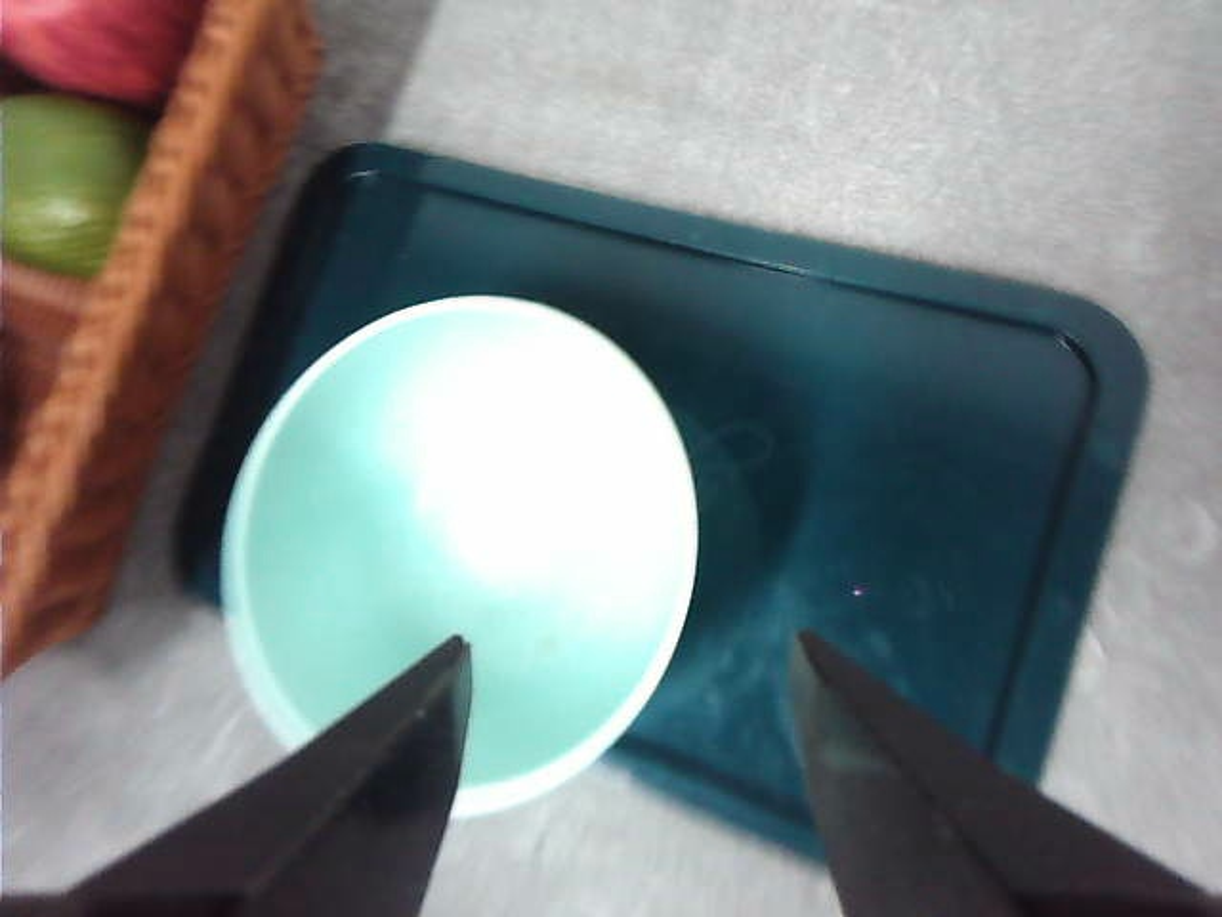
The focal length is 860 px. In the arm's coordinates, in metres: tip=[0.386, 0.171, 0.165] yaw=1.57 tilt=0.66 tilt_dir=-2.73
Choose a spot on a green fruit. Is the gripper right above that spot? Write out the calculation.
Green fruit: pixel (67, 182)
Going straight down, the gripper lands at: (760, 661)
Offset right in the image ~ -0.192 m
Offset up in the image ~ 0.138 m
Image right, in the arm's axes = (cos(yaw), sin(yaw)) = (cos(1.57), sin(1.57)) = (0.001, 1.000)
Image up, in the arm's axes = (-sin(yaw), cos(yaw)) = (-1.000, 0.001)
Move = offset right * image right + offset up * image up = -0.192 * (0.001, 1.000) + 0.138 * (-1.000, 0.001) = (-0.138, -0.192) m
New position = tip + move = (0.386, 0.171) + (-0.138, -0.192) = (0.248, -0.021) m
Length of the move = sqrt((-0.138)**2 + (-0.192)**2) = 0.236 m
Lined up (within 0.02 m)? 0.236 >= 0.02, so no
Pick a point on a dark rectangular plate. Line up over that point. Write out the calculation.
Dark rectangular plate: pixel (917, 480)
Going straight down, the gripper lands at: (760, 661)
Offset right in the image ~ 0.045 m
Offset up in the image ~ 0.049 m
Image right, in the arm's axes = (cos(yaw), sin(yaw)) = (cos(1.57), sin(1.57)) = (0.001, 1.000)
Image up, in the arm's axes = (-sin(yaw), cos(yaw)) = (-1.000, 0.001)
Move = offset right * image right + offset up * image up = 0.045 * (0.001, 1.000) + 0.049 * (-1.000, 0.001) = (-0.049, 0.045) m
New position = tip + move = (0.386, 0.171) + (-0.049, 0.045) = (0.337, 0.216) m
Length of the move = sqrt((-0.049)**2 + 0.045**2) = 0.067 m
Lined up before the move (within 0.02 m)? 0.067 >= 0.02, so no
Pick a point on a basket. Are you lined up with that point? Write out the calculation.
Basket: pixel (134, 344)
Going straight down, the gripper lands at: (760, 661)
Offset right in the image ~ -0.168 m
Offset up in the image ~ 0.088 m
Image right, in the arm's axes = (cos(yaw), sin(yaw)) = (cos(1.57), sin(1.57)) = (0.001, 1.000)
Image up, in the arm's axes = (-sin(yaw), cos(yaw)) = (-1.000, 0.001)
Move = offset right * image right + offset up * image up = -0.168 * (0.001, 1.000) + 0.088 * (-1.000, 0.001) = (-0.088, -0.168) m
New position = tip + move = (0.386, 0.171) + (-0.088, -0.168) = (0.298, 0.003) m
Length of the move = sqrt((-0.088)**2 + (-0.168)**2) = 0.190 m
Lined up (within 0.02 m)? 0.190 >= 0.02, so no
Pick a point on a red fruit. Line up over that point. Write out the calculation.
Red fruit: pixel (96, 39)
Going straight down, the gripper lands at: (760, 661)
Offset right in the image ~ -0.180 m
Offset up in the image ~ 0.179 m
Image right, in the arm's axes = (cos(yaw), sin(yaw)) = (cos(1.57), sin(1.57)) = (0.001, 1.000)
Image up, in the arm's axes = (-sin(yaw), cos(yaw)) = (-1.000, 0.001)
Move = offset right * image right + offset up * image up = -0.180 * (0.001, 1.000) + 0.179 * (-1.000, 0.001) = (-0.179, -0.180) m
New position = tip + move = (0.386, 0.171) + (-0.179, -0.180) = (0.207, -0.009) m
Length of the move = sqrt((-0.179)**2 + (-0.180)**2) = 0.254 m
Lined up before the move (within 0.02 m)? 0.254 >= 0.02, so no
